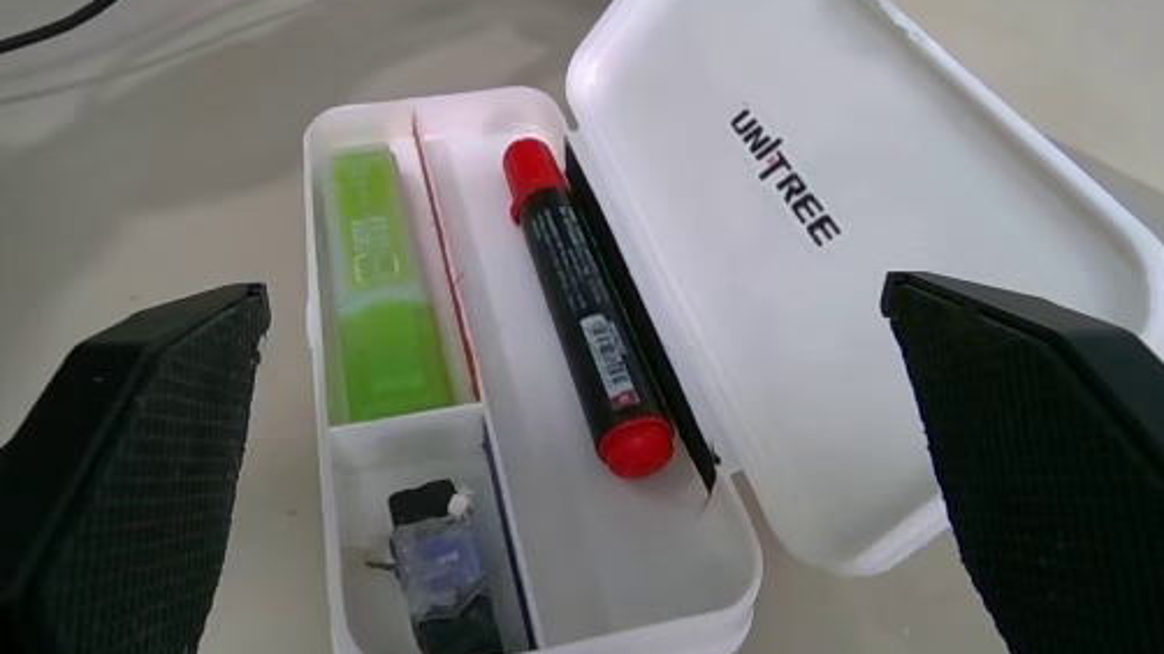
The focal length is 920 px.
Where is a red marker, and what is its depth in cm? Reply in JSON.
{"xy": [629, 425], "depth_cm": 21.1}
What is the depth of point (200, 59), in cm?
37.9
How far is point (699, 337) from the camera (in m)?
0.241
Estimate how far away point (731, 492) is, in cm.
20.8
